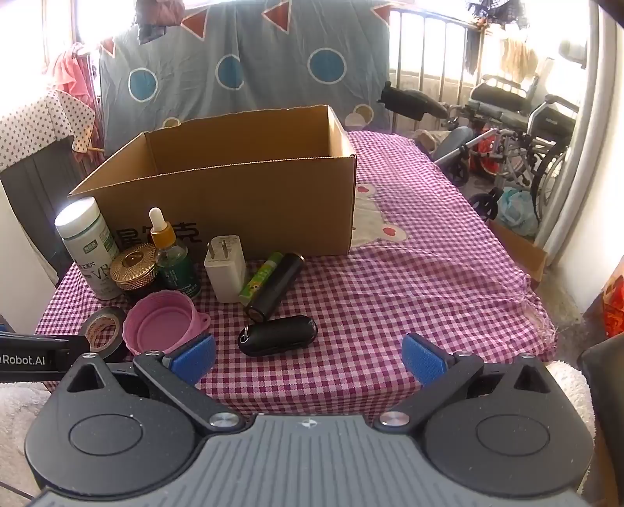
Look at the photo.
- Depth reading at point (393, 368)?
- 207 millimeters.
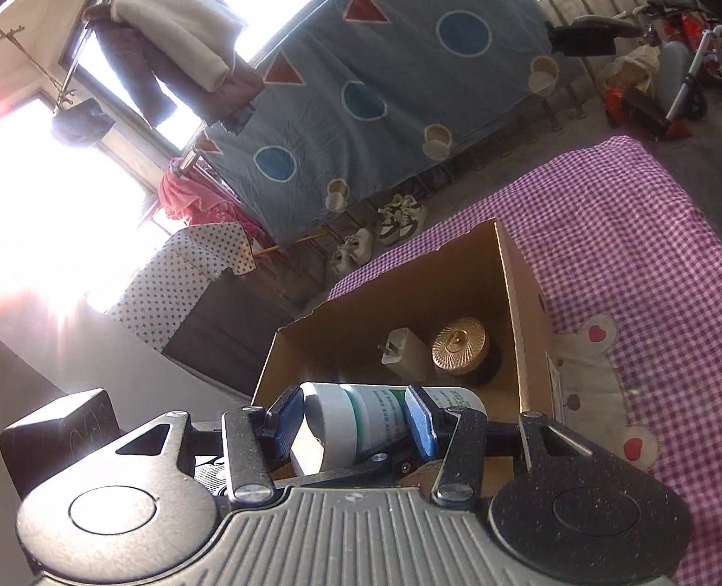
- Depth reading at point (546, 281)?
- 327 millimeters.
